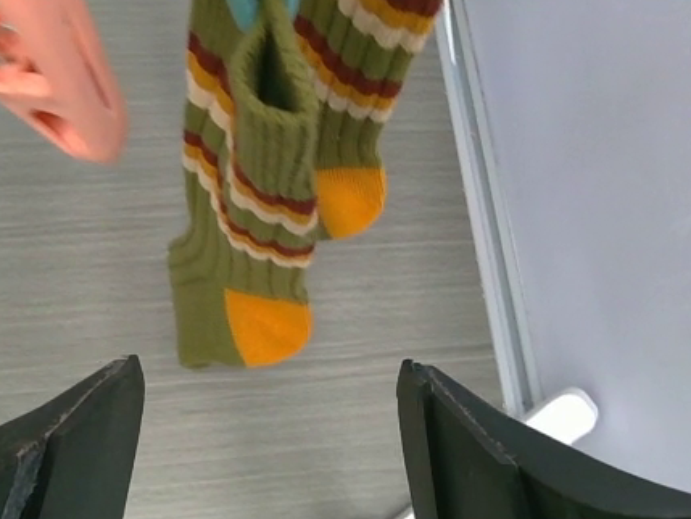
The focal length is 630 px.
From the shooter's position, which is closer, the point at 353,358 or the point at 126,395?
the point at 126,395

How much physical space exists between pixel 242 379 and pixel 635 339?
0.823 ft

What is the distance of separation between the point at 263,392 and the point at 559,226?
0.813 ft

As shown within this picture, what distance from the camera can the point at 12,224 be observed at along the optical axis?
0.42 m

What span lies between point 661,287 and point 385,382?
0.18m

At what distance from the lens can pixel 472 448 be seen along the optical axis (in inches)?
3.87

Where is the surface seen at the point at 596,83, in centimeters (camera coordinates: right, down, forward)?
(16.6, -11.7, 44.3)

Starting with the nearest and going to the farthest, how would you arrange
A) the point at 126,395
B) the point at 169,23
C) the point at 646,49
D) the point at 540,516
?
the point at 540,516 < the point at 126,395 < the point at 646,49 < the point at 169,23

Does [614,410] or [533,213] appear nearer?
[614,410]

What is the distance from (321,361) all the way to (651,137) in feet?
0.81

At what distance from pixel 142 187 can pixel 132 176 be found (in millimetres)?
11

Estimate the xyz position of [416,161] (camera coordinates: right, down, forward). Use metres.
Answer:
(0.054, -0.076, 0.508)

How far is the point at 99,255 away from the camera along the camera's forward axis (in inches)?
16.76

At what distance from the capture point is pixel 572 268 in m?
0.47

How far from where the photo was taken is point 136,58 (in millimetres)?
489

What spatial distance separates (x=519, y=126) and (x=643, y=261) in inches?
6.95

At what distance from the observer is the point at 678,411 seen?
37.4 cm

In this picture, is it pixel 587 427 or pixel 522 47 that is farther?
pixel 522 47

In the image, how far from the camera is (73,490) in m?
0.09

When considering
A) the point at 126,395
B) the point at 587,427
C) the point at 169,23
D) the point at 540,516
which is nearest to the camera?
the point at 540,516

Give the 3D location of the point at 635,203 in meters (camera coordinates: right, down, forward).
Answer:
(0.177, -0.033, 0.408)

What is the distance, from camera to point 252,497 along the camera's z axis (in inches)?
15.36

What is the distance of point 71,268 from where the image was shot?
418 mm
